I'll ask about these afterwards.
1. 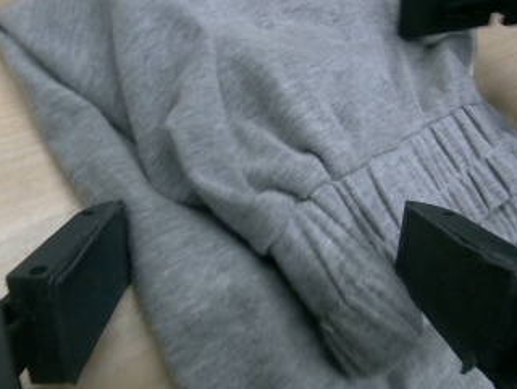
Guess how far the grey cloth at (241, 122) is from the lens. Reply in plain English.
I'd say 10.4 cm.
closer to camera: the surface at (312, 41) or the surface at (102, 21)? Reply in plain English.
The nearer one is the surface at (102, 21).
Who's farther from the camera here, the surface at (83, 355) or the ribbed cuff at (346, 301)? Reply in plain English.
The ribbed cuff at (346, 301).
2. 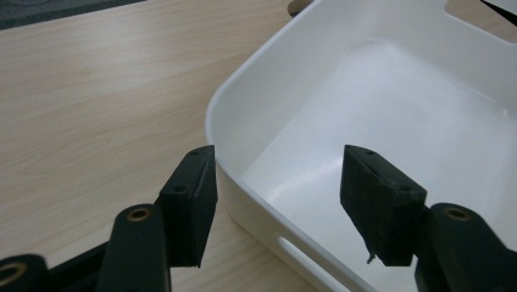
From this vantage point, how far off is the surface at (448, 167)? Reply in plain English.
It's about 23.7 cm away.
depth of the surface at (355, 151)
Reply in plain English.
Around 9.4 cm.
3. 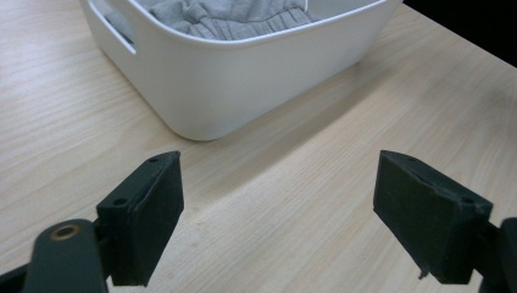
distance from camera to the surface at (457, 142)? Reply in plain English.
Roughly 27.6 cm from the viewpoint.
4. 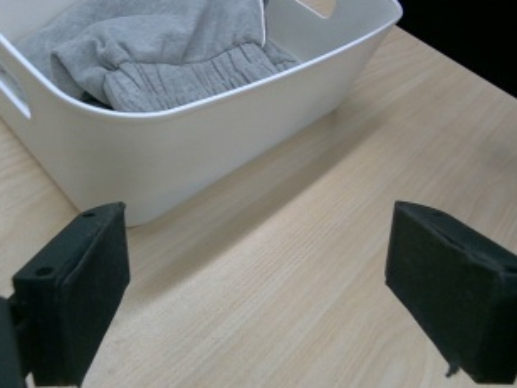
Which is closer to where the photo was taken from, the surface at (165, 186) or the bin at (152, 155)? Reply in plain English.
That's the bin at (152, 155).
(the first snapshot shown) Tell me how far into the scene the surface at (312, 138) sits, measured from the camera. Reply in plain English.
About 10.3 cm from the camera.
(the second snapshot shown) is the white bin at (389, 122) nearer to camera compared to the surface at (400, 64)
yes
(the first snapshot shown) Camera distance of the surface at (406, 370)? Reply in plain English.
Close to 9.6 cm.
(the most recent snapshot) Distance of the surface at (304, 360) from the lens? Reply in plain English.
It's about 19.4 cm away.
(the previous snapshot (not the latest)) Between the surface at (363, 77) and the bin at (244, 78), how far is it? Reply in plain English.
approx 20.3 cm
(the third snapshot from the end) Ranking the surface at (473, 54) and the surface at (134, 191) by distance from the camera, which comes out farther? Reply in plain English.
It would be the surface at (473, 54).
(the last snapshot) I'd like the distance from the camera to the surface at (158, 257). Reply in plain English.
I'd say 20.3 cm.
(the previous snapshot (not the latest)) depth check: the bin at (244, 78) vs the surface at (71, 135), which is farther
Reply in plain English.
My answer is the surface at (71, 135).
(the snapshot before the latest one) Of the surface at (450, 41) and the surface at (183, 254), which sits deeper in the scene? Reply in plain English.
That would be the surface at (450, 41).
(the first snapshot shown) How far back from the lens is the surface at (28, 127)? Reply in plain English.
Its depth is about 10.1 cm.
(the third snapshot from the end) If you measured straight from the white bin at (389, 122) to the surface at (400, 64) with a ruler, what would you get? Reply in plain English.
My estimate is 8.7 cm.
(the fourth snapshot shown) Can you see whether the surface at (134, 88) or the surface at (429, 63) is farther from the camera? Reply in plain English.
The surface at (429, 63) is farther.
